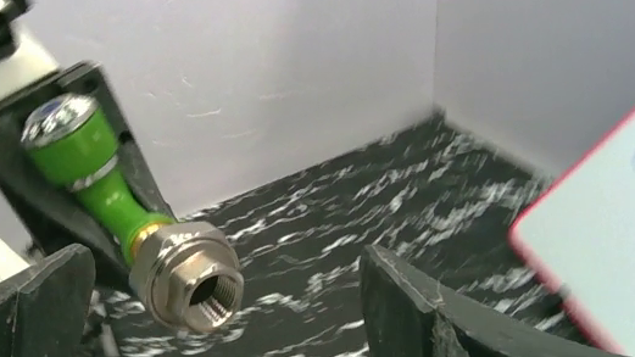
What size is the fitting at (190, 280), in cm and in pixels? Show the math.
True size ~ 4.3 cm
Opposite edges: (156, 229), (221, 326)
Size in pixels = sqrt((221 - 156)**2 + (326 - 229)**2) = 117 px
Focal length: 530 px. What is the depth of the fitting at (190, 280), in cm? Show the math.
Distance from the camera = focal length * true size / size in pixels = 530 * 4.3 / 117 = 19.5 cm
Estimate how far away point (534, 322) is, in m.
0.630
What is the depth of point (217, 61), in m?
0.847
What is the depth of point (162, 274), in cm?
18.6
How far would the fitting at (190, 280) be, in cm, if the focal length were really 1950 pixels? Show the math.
Distance from the camera = focal length * true size / size in pixels = 1950 * 4.3 / 117 = 71.7 cm
